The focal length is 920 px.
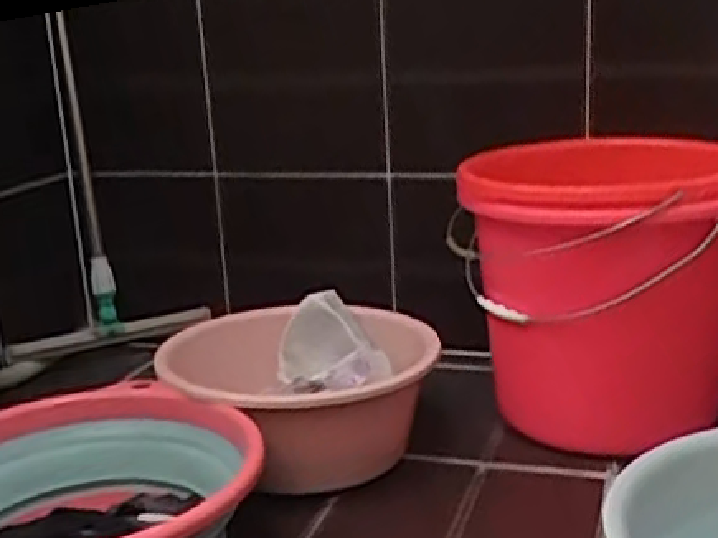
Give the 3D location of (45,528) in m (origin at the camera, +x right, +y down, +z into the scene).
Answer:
(-0.328, 0.272, 0.963)

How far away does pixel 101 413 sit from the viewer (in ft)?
3.408

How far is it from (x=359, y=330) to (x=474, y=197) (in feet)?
0.871

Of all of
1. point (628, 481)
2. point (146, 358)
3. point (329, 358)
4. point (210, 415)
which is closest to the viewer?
point (628, 481)

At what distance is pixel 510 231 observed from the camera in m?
1.070

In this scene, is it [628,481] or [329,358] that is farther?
[329,358]

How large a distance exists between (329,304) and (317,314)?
0.087ft

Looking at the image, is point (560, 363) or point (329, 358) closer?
point (560, 363)

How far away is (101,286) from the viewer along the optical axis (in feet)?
4.892

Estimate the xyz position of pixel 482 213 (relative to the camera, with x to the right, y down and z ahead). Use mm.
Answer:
(150, -67, 1117)

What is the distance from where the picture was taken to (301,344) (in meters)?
1.289

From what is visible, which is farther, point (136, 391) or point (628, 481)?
point (136, 391)

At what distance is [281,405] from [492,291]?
30.6 cm

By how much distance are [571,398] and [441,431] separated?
0.273 meters

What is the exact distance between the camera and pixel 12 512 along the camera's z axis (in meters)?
0.970

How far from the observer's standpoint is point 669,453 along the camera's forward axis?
2.672 ft

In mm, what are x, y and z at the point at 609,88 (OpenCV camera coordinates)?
(335, -242, 1235)

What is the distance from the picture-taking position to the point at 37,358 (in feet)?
4.795

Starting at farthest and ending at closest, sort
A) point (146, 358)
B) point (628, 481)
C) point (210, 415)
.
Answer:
1. point (146, 358)
2. point (210, 415)
3. point (628, 481)

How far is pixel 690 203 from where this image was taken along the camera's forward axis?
984mm

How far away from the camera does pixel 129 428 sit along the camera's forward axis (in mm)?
1041

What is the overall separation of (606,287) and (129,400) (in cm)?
54.7

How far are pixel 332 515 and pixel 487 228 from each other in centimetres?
38.3
